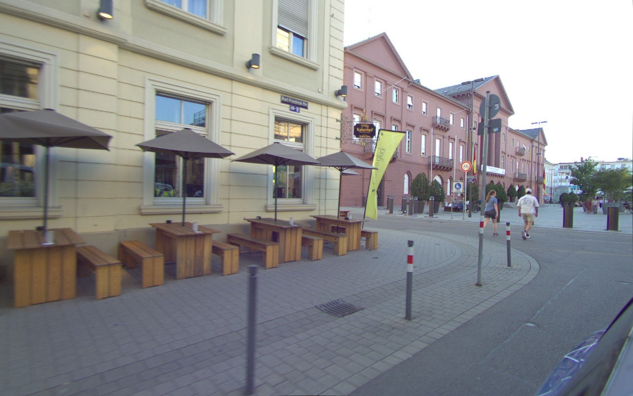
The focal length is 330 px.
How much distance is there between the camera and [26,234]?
15.8 feet

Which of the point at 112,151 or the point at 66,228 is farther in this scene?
the point at 112,151

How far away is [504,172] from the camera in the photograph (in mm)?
58043

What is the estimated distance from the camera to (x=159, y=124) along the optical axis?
6724mm

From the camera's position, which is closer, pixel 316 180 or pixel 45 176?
pixel 45 176

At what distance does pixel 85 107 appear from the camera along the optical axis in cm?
560

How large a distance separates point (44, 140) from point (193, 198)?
2.83 meters

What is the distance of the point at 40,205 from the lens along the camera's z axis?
17.6 feet

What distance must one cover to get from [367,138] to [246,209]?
441cm

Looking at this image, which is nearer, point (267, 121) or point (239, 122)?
point (239, 122)

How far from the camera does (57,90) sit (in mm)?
5343

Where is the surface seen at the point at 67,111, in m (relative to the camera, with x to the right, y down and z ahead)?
(-4.09, -1.33, 5.46)

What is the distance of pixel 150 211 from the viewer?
6.40m

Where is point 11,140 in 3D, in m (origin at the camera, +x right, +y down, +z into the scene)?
(-4.53, -0.78, 4.93)

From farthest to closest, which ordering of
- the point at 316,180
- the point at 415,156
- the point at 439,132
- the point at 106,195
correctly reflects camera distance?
1. the point at 439,132
2. the point at 415,156
3. the point at 316,180
4. the point at 106,195

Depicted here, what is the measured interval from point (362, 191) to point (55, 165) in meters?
28.6

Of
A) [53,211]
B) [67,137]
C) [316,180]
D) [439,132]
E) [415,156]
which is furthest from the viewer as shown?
[439,132]

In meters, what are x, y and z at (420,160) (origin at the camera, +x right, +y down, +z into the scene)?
(13.41, -4.07, 40.64)

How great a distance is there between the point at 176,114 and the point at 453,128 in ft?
153

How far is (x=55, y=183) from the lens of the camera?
17.7ft

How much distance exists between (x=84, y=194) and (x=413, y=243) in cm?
813

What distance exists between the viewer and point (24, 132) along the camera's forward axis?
4.07 metres

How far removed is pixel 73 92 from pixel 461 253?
29.3 feet
